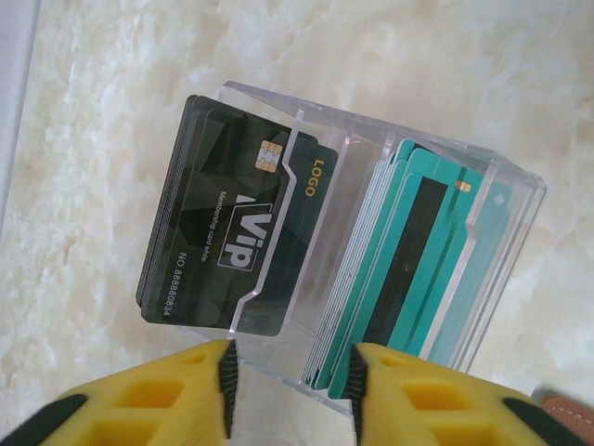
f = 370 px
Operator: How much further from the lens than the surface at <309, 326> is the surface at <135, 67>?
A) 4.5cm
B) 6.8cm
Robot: B
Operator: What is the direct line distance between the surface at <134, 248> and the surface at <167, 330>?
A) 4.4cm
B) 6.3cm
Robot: B
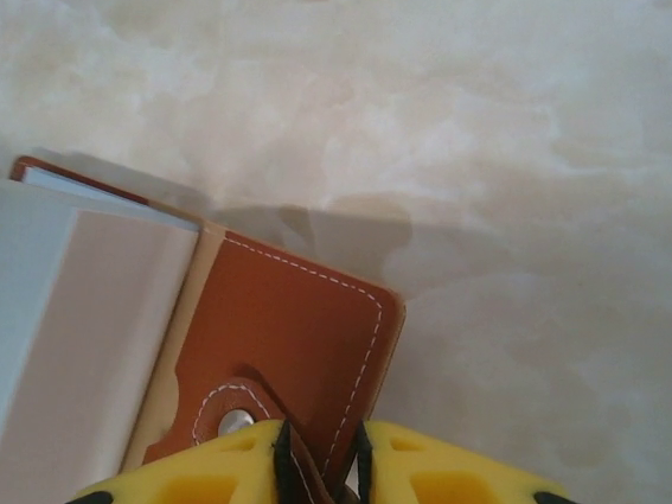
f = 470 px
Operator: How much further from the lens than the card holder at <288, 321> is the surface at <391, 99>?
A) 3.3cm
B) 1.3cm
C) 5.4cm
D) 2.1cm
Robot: A
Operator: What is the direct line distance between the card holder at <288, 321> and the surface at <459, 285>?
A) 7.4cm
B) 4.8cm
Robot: B
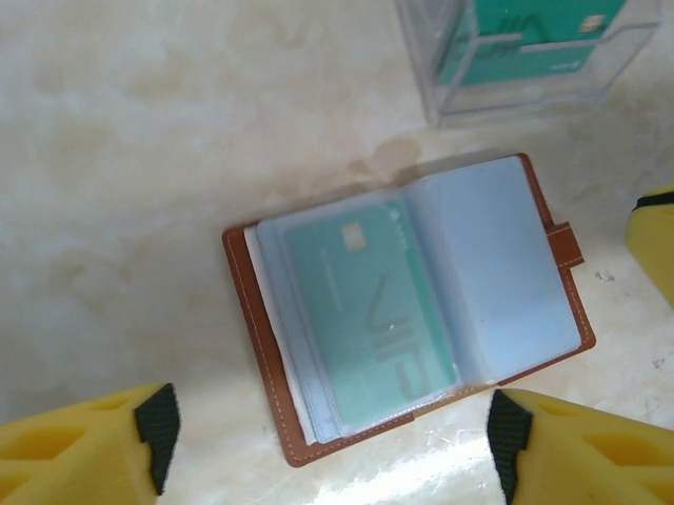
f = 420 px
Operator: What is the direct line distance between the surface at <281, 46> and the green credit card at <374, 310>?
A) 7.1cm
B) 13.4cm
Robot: B
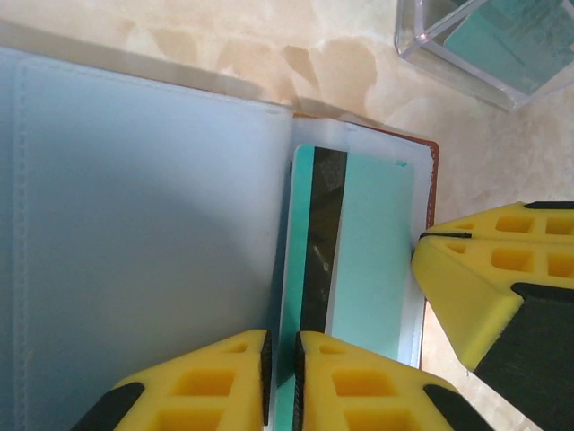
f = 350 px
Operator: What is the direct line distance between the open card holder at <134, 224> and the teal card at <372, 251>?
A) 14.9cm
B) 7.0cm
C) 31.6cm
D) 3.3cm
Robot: B
